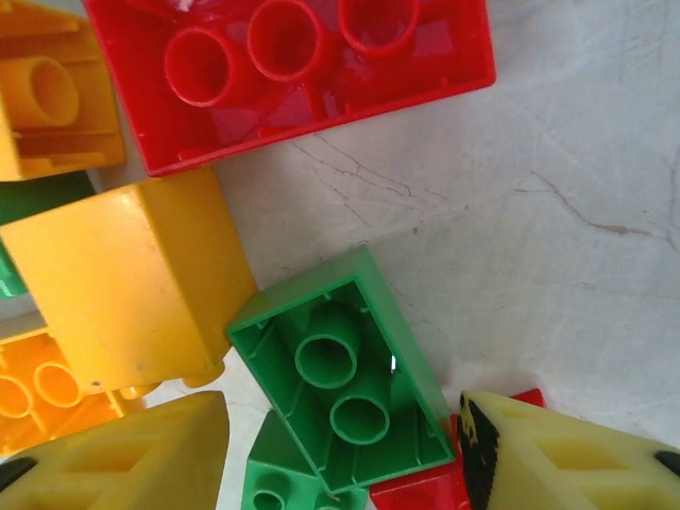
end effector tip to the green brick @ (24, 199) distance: 82 mm.
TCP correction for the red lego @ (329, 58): Left: 3 mm / up: 71 mm.
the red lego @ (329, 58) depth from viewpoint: 83 mm.
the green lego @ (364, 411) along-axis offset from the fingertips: 7 mm.
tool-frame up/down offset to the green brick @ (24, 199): Up: 45 mm.
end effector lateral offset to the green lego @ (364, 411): Right: 6 mm.
